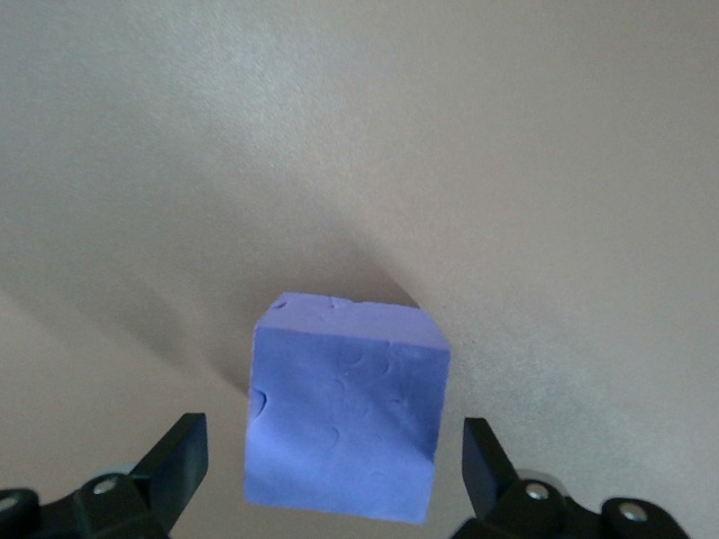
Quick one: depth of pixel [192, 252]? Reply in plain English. 18.3 centimeters from the camera.
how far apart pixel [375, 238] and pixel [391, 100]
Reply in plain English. Best guess: 5.7 centimeters.
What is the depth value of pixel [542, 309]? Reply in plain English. It's about 19.0 centimeters away.
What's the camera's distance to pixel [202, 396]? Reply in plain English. The depth is 19.2 centimeters.
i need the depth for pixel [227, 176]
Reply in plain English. 17.9 centimeters, roughly.
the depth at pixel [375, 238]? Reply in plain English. It's roughly 18.4 centimeters from the lens.
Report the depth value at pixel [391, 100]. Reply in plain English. Estimated at 17.7 centimeters.
